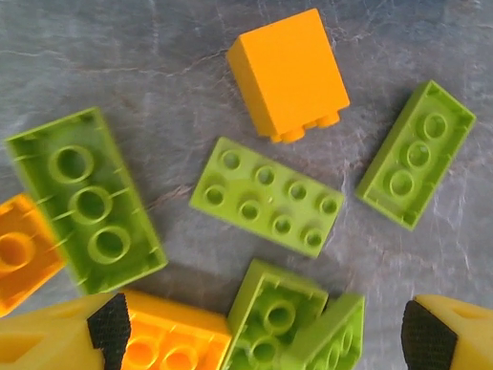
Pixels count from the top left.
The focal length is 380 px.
1. Along the approach direction, how far must the gripper still advance to reach the small square orange plastic brick @ x=283, y=66 (millimetres)?
72
2. How far does the hand need to go straight ahead to be even with the lime green plastic brick @ x=69, y=164 (millimetres)?
52
3. To point my fingers straight at the small square orange plastic brick @ x=283, y=66, up or down in my image?
up
4. Work out how much the end effector should move sideways and vertically to point at the lime green plastic brick @ x=69, y=164. I need it in millimetres.
left 71 and up 16
5. Which direction and how far sideways to align the fingertips with the small square orange plastic brick @ x=283, y=66 (millimetres)?
right 6
